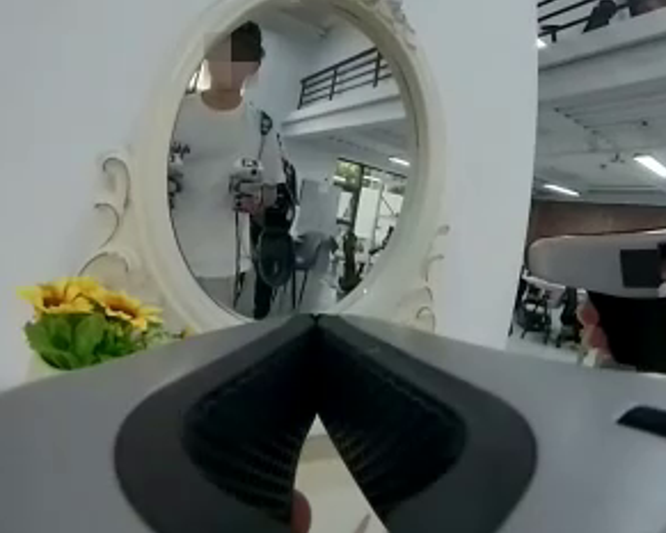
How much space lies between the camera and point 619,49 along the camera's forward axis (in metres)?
1.779

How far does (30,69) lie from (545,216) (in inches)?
264.17

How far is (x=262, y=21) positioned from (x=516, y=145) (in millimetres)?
713

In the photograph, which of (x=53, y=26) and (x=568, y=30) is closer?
(x=53, y=26)

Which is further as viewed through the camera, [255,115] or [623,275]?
[255,115]

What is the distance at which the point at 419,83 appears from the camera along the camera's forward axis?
0.572 metres

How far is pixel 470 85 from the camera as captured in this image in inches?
26.57

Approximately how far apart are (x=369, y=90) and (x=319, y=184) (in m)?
0.201

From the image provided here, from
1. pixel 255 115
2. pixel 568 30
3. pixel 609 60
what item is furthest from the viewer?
pixel 568 30

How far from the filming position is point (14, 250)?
1.172 ft

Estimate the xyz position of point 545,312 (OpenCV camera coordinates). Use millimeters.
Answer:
(2877, 774, 4530)

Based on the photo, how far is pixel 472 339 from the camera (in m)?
0.850

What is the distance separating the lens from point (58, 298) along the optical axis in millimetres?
352

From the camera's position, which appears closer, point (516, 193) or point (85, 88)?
point (85, 88)

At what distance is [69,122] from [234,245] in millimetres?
294

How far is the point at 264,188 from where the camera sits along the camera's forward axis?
0.535 meters

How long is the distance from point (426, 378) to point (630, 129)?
15.345 ft

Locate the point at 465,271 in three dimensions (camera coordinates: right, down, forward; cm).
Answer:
(30.0, 2.0, 78.2)

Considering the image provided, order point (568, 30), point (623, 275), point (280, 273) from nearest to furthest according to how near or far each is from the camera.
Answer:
1. point (623, 275)
2. point (280, 273)
3. point (568, 30)

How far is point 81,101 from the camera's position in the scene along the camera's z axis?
0.342 m

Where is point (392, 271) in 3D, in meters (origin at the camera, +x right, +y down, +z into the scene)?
(0.110, 0.011, 0.654)

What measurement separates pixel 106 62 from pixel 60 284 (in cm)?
28.8

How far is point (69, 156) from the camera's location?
0.357 m
